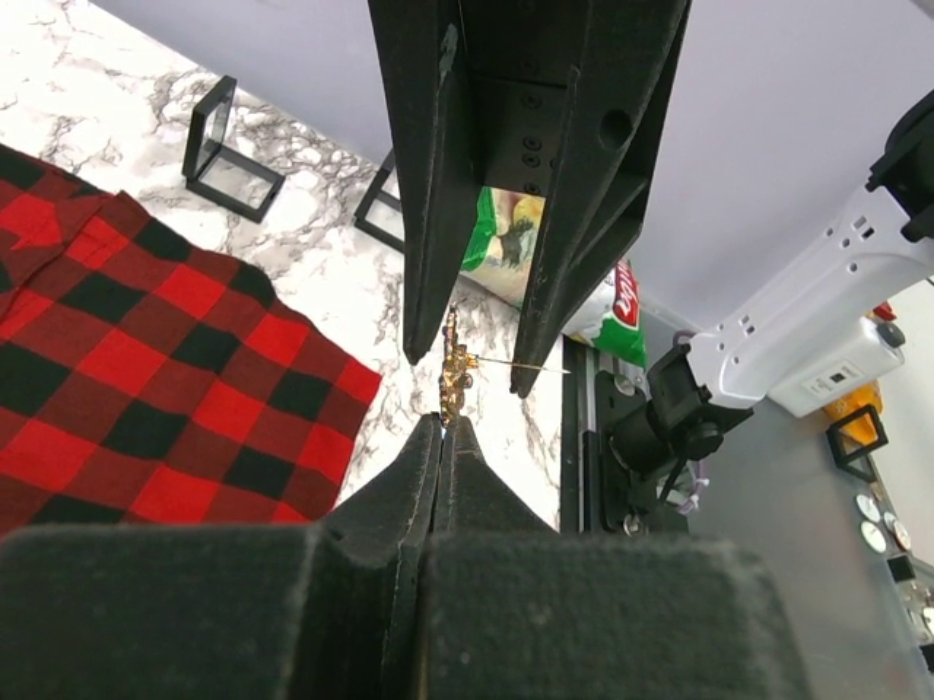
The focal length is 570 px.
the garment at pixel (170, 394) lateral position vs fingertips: Left: 19.8 cm.
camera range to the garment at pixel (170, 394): 38.6 cm.
